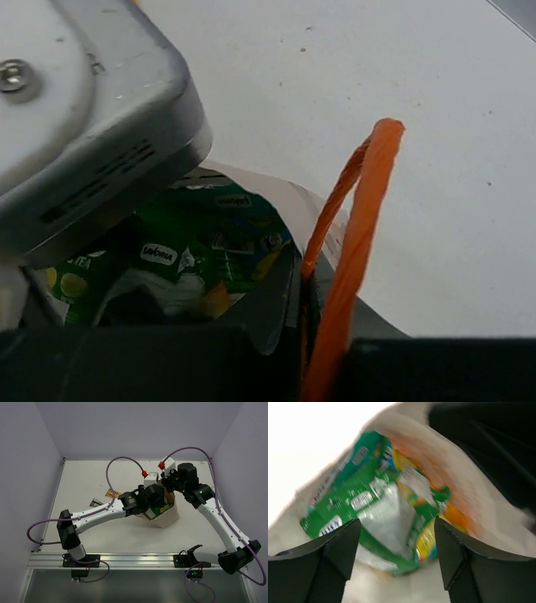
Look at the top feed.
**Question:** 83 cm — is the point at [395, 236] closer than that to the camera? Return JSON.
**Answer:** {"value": true}

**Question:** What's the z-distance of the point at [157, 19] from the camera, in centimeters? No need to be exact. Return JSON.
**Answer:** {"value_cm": 46}

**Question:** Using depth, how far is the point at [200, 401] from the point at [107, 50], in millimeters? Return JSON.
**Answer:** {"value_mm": 58}

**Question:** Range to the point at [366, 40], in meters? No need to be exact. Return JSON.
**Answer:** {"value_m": 0.48}

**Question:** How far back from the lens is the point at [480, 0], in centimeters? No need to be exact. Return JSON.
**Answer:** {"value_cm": 50}

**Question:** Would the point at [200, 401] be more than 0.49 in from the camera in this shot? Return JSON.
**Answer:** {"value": true}

